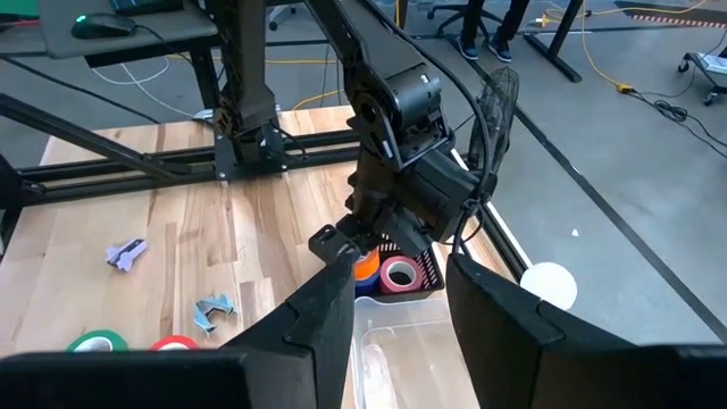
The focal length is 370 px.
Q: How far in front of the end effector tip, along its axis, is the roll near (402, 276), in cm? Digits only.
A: 37.4
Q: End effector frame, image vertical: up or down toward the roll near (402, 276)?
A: down
